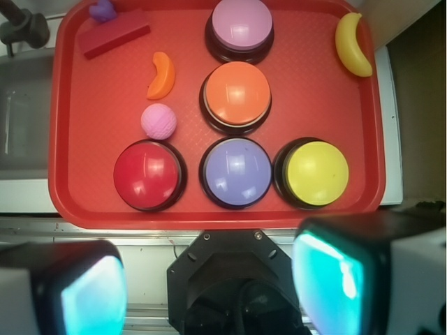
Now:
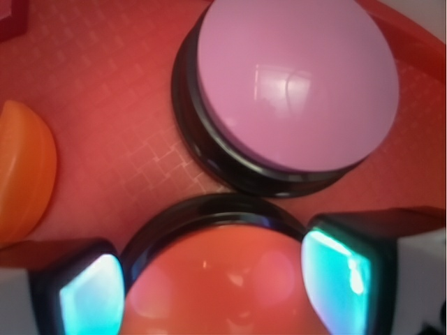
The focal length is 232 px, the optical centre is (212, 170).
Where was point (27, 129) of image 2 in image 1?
[166, 57]
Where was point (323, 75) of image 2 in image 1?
[248, 23]
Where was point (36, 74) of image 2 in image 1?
[159, 44]
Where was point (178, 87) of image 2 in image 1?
[209, 38]
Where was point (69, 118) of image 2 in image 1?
[174, 57]
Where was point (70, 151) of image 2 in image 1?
[176, 67]
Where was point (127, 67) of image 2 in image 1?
[189, 37]
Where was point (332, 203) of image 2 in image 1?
[269, 70]
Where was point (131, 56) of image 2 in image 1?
[190, 34]
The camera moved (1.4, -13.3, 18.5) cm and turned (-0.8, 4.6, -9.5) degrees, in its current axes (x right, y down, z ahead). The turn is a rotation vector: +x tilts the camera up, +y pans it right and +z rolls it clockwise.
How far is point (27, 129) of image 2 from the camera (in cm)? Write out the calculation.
Match in image 1: (166, 57)
Lens distortion: too large to triangulate
Depth by eye: about 7.8 cm
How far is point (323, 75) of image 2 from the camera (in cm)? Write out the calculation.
Match in image 1: (248, 23)
Lens distortion: too large to triangulate
Depth by eye: about 6.8 cm
